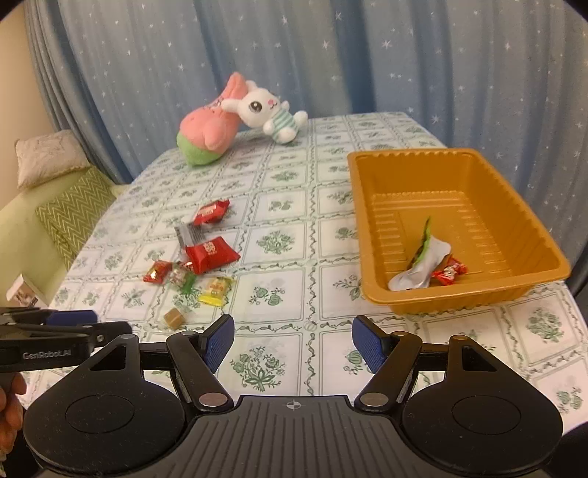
Query: Camera-wise, the spot at pixel (x=276, y=42) or the spot at pixel (x=412, y=234), which is closer?
Result: The spot at pixel (x=412, y=234)
Query: Estimate the distance from the camera to the spot at pixel (x=326, y=52). In cm, please. No need to be exact.
Result: 62 centimetres
Query: depth of the spot at pixel (x=439, y=431)
In cm, please. No need to be exact.
Result: 4 centimetres
